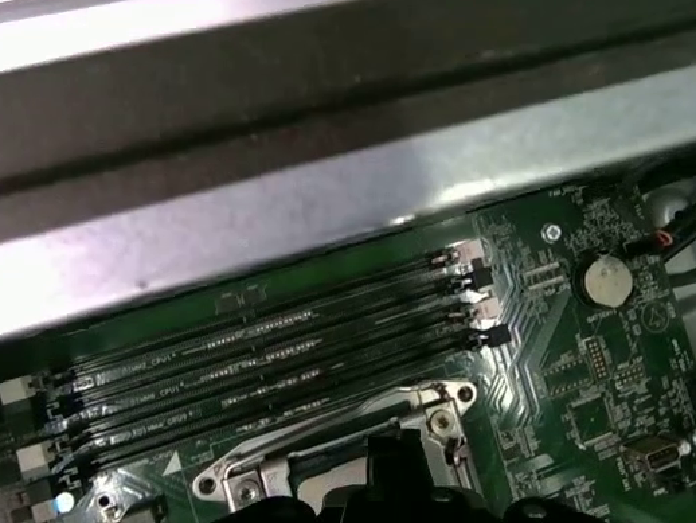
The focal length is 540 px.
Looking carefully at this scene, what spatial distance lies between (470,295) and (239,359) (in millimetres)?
83

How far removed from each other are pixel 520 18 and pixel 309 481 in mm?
165

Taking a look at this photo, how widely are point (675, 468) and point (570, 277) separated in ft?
0.265

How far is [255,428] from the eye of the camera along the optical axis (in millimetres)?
183

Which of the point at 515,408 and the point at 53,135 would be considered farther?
the point at 515,408

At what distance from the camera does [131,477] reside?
17.7 cm

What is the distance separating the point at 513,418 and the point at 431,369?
0.037 metres

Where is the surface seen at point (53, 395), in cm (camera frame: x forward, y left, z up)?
(16.8, 9.1, -4.2)

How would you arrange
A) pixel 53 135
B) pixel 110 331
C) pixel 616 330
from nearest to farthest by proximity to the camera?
pixel 53 135 < pixel 110 331 < pixel 616 330

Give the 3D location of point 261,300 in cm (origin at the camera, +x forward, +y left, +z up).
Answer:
(18.6, 3.0, -1.3)

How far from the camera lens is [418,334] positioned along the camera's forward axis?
191 mm

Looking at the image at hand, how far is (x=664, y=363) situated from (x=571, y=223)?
6.7 cm

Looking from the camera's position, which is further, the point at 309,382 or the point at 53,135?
the point at 309,382

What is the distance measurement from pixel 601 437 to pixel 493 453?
0.044m

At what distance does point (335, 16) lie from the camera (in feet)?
0.136

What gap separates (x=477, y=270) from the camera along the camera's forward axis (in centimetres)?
18.0

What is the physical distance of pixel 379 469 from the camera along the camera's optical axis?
0.410 feet

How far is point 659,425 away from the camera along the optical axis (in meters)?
0.204

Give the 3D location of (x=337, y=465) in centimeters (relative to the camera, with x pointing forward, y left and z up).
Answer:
(18.0, 0.3, -6.8)

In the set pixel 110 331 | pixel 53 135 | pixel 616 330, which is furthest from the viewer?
pixel 616 330

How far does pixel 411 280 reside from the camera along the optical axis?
7.55 inches

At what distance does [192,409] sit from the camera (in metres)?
0.180
